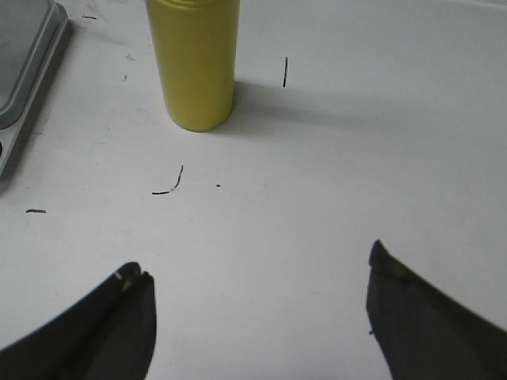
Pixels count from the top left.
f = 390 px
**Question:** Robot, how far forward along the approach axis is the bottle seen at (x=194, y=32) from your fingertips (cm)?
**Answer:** 17 centimetres

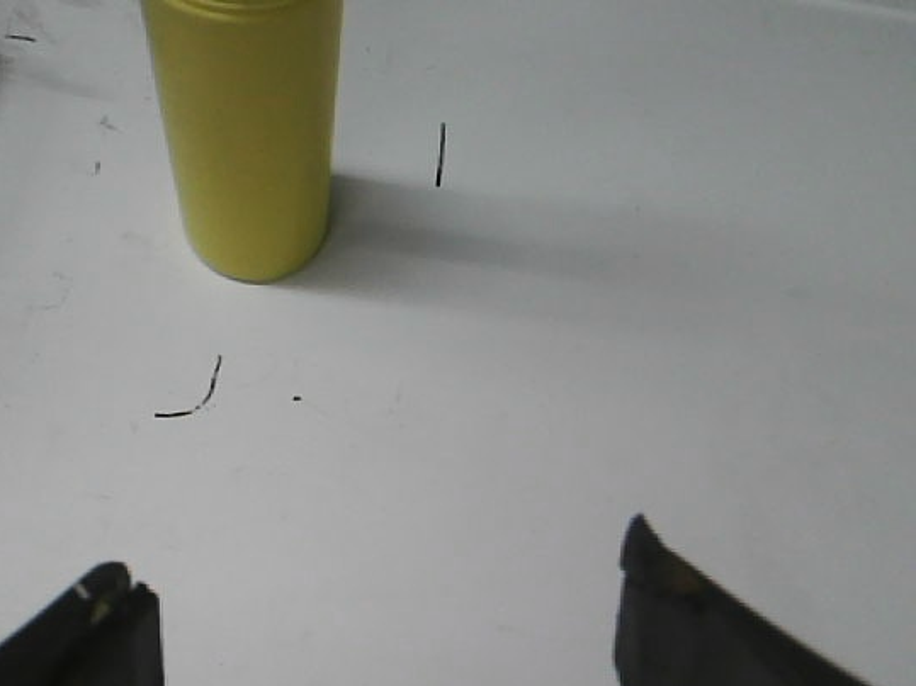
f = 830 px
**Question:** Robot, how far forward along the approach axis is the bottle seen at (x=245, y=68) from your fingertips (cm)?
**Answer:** 17 centimetres

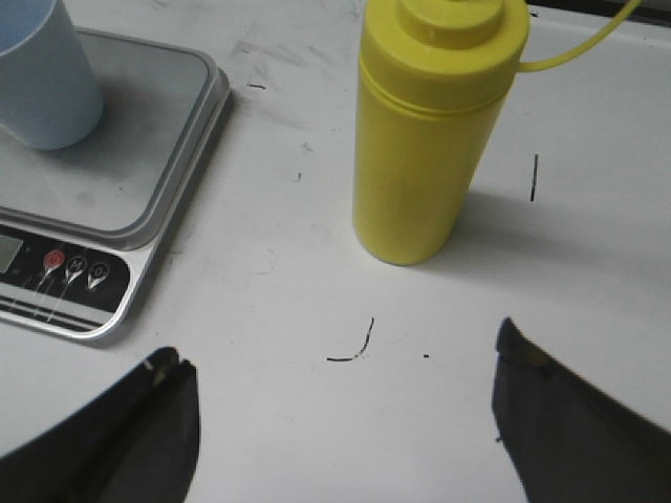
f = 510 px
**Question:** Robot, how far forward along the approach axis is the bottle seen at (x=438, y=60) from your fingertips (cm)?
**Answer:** 9 centimetres

